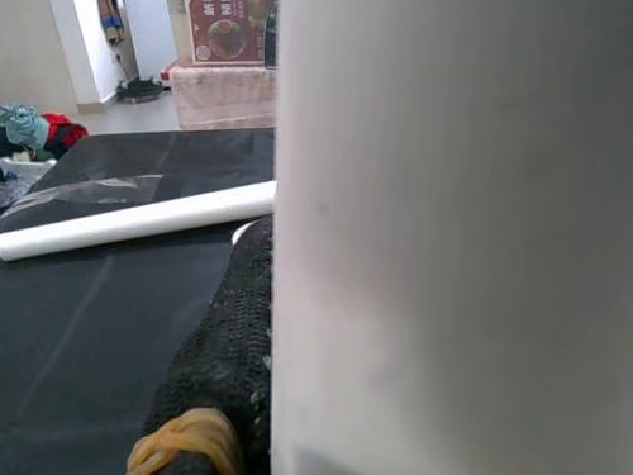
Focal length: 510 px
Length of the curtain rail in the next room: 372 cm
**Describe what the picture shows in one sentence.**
A large, plain greyish-white surface blocks the right side of the view, while on the left a white rod lies across a black surface, with a dark textured item wrapped in a yellowish band in front and a pile of clothes or cloth and a red printed box in the background.

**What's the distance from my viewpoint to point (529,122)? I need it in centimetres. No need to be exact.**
5 centimetres

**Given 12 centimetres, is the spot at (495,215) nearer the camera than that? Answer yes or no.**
Yes

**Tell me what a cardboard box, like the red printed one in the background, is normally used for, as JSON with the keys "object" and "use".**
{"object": "cardboard box", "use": "packing, storing or carrying goods"}

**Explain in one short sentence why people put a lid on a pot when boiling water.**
A lid keeps the heat in, so the water boils faster.

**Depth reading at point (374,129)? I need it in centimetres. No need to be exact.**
5 centimetres

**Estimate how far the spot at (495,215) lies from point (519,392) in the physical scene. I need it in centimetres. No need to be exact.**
2 centimetres

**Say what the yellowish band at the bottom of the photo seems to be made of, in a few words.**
Stretchy rubber

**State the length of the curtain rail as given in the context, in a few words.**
372 cm

